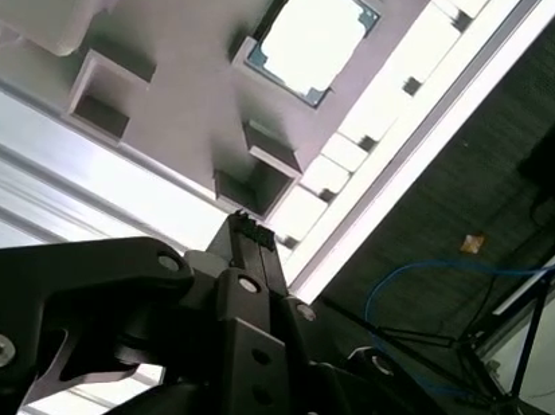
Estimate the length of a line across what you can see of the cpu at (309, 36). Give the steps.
True size: about 4.5 cm
Edges: (275, 12), (345, 62)
Size in the image = sqrt((345 - 275)^2 + (62 - 12)^2) = 86 px
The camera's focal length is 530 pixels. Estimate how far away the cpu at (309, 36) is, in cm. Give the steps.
Depth = focal length * true size / size in the image = 530 * 4.5 / 86 = 27.7 cm
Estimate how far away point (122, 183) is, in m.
0.337
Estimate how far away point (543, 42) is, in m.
1.018
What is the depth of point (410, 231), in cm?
123.8
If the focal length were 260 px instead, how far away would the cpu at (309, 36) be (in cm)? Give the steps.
Depth = focal length * true size / size in the image = 260 * 4.5 / 86 = 13.6 cm
